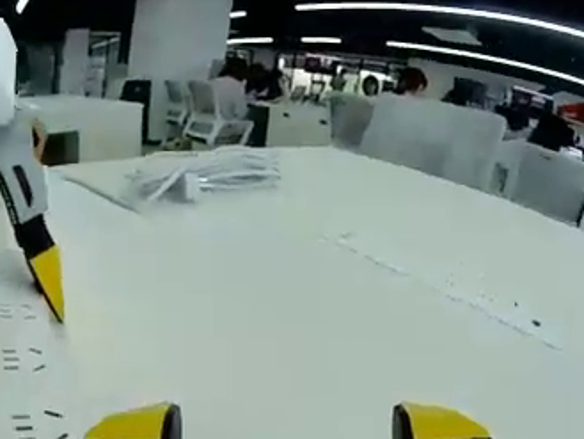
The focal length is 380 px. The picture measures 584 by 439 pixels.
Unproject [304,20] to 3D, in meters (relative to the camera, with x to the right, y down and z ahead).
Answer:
(0.186, -2.898, 4.915)

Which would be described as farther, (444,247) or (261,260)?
(444,247)

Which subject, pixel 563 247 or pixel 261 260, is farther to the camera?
pixel 563 247

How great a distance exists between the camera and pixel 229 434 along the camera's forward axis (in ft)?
0.48

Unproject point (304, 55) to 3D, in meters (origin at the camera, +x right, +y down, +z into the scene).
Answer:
(0.175, -2.269, 4.859)

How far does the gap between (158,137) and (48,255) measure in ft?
13.46

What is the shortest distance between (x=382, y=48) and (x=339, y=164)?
4.67m

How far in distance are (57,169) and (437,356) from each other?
619 millimetres

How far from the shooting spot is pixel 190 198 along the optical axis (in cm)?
45.3

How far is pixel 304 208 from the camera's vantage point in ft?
1.57

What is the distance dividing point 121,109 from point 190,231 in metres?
2.02

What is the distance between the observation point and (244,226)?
1.294ft

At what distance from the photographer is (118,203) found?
1.394ft

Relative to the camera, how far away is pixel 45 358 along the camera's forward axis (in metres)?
0.17

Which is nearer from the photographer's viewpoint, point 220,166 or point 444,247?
point 444,247

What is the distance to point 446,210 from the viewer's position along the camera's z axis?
577mm

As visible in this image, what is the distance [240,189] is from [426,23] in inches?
201.08

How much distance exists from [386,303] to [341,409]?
0.399ft

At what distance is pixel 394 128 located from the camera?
1142 millimetres

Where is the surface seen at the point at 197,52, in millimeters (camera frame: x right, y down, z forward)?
(-1164, -2114, 4292)

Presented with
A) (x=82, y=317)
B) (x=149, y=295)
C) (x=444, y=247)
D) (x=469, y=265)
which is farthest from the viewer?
(x=444, y=247)

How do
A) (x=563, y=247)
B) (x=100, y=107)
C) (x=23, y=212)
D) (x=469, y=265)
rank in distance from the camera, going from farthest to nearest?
(x=100, y=107) > (x=563, y=247) > (x=469, y=265) > (x=23, y=212)

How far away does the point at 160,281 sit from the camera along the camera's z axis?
0.27m
